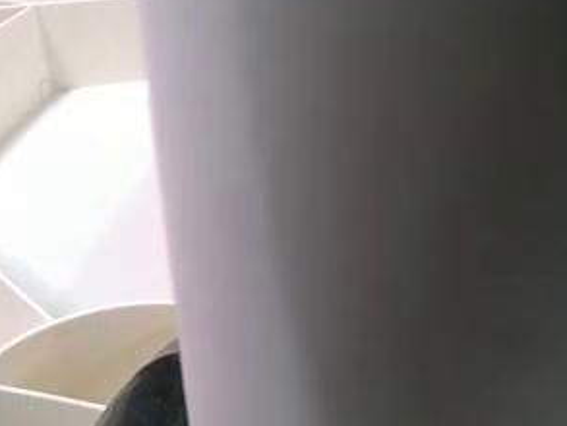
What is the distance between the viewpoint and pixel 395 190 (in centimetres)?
4.5

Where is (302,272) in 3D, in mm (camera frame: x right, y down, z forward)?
(1, 4, 49)

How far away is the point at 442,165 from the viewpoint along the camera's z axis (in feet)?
0.142

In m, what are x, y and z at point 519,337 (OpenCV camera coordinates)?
(0.014, 0.008, 0.046)

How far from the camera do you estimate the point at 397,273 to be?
0.152 ft

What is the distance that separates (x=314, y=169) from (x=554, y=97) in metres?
0.014

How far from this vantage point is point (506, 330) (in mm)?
46

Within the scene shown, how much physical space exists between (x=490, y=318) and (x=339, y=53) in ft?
0.058

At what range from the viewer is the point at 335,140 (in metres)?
0.045

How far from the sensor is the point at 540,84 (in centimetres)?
4.0

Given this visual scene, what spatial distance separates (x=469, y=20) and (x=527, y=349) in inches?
0.79

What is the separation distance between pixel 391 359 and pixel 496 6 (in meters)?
0.022

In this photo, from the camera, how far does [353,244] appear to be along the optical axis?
0.154 feet

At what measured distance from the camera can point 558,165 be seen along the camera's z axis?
0.136 ft

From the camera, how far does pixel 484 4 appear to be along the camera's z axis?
0.040 meters

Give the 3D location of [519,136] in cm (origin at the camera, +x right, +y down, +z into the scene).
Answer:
(1.3, -0.4, 4.1)
